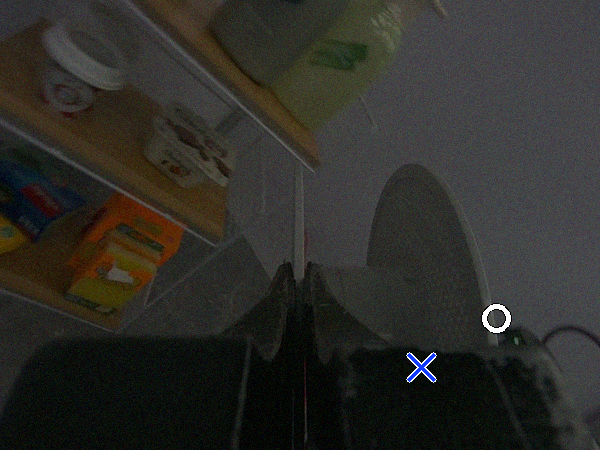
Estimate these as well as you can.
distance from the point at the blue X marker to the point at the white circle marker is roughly 892 mm
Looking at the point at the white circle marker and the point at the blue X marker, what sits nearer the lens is the point at the blue X marker.
